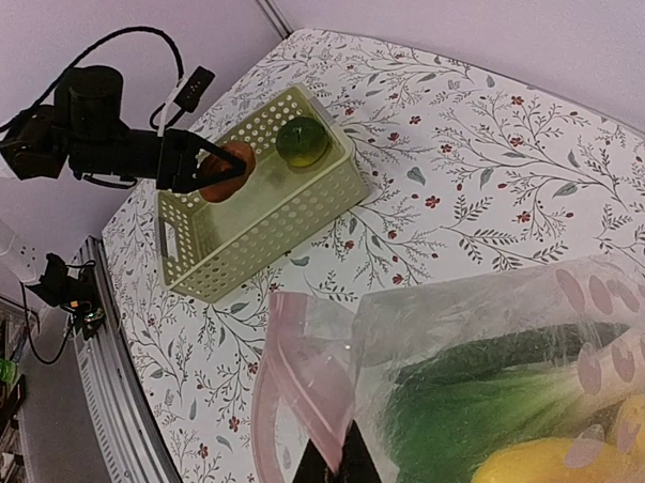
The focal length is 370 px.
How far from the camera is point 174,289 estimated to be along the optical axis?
0.427 meters

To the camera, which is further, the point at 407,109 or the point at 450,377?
the point at 407,109

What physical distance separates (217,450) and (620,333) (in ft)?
1.464

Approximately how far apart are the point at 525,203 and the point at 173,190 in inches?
15.17

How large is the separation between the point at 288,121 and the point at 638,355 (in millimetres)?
510

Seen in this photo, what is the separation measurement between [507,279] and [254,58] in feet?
2.677

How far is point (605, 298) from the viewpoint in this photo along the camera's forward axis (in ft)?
0.858

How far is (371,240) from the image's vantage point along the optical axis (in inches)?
16.55

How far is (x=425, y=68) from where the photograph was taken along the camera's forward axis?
1.705 feet

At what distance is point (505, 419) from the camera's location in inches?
8.96

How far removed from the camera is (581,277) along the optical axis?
28.4 centimetres

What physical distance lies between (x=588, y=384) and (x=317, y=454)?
0.865 ft

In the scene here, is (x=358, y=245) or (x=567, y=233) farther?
(x=358, y=245)

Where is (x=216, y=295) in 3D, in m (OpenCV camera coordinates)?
(-0.143, 0.073, 0.476)

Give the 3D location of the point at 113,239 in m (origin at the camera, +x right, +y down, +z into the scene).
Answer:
(-0.469, -0.005, 0.730)

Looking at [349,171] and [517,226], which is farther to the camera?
[349,171]

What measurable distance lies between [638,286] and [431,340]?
211 mm

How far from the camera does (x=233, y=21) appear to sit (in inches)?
30.06

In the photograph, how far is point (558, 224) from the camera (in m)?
0.321

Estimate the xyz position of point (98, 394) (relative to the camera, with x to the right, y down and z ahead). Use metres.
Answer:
(-0.398, 0.270, 0.524)

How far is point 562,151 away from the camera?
35.3 cm

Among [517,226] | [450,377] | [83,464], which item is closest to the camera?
[450,377]

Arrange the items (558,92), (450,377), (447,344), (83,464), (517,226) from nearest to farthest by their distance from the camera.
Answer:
(450,377) < (447,344) < (517,226) < (558,92) < (83,464)
